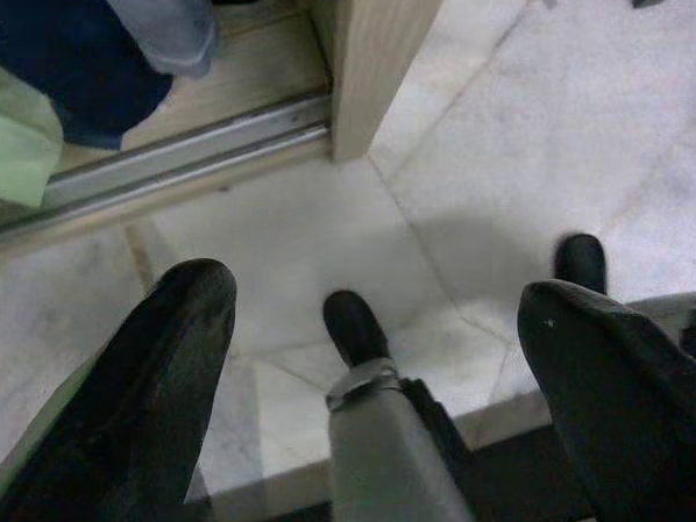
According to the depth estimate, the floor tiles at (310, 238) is 65.4 cm from the camera.
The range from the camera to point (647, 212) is 67.2 cm.
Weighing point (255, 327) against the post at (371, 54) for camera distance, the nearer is the post at (371, 54).
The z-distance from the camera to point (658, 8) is 65.8 cm.
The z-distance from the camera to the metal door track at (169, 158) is 56.2 cm.
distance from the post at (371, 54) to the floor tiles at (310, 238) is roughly 41.9 cm
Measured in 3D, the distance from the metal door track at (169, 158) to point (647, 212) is 64.9 cm.
